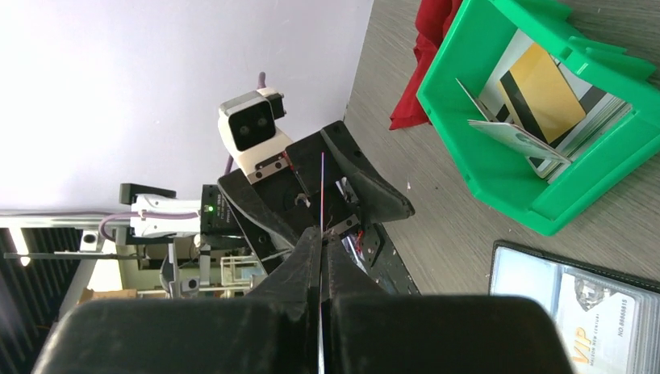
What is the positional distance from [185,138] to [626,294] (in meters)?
0.82

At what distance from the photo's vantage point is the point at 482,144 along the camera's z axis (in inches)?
12.30

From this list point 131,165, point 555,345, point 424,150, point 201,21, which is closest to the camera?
point 555,345

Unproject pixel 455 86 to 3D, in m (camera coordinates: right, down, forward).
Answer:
(0.126, -0.101, 0.350)

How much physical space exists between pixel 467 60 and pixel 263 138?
0.21 meters

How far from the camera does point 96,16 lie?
0.64 m

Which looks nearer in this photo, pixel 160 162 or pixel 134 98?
pixel 134 98

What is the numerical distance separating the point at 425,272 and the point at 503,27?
30.7 cm

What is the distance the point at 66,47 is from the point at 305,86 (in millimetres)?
471

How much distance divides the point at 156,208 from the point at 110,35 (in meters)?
0.40

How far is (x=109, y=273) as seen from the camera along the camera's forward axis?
3351 millimetres

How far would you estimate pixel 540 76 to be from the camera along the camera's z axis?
0.29 meters

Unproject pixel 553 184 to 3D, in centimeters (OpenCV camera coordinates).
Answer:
(16.1, -0.2, 24.9)

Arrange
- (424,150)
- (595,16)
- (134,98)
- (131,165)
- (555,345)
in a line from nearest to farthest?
(555,345)
(595,16)
(424,150)
(134,98)
(131,165)

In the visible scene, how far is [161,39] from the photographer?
2.262 ft

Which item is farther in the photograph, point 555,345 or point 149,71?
point 149,71

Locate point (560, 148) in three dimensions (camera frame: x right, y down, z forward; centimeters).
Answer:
(18.2, -3.0, 27.3)

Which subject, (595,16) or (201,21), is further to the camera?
(201,21)

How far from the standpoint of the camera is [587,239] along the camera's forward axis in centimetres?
26.9

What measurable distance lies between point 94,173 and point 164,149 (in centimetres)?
17.7

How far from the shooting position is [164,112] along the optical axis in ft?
2.55

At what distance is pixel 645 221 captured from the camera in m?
0.23

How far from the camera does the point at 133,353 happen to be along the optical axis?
0.03 meters
